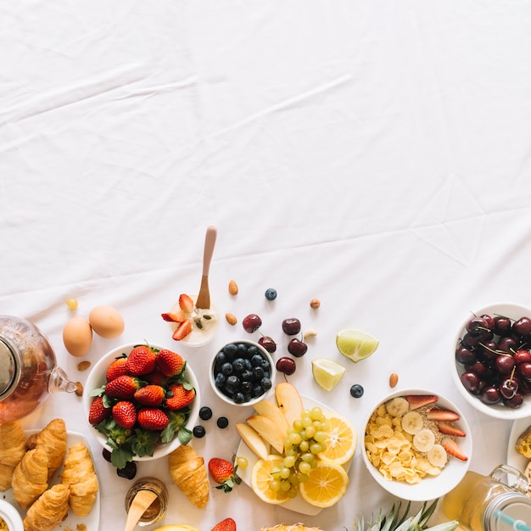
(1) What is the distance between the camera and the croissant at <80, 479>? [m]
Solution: 1.21
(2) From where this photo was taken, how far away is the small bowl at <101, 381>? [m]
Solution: 1.21
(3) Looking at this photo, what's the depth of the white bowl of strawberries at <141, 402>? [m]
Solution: 1.17
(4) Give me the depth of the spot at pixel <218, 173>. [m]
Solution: 1.30
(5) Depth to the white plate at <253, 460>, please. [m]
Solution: 1.25
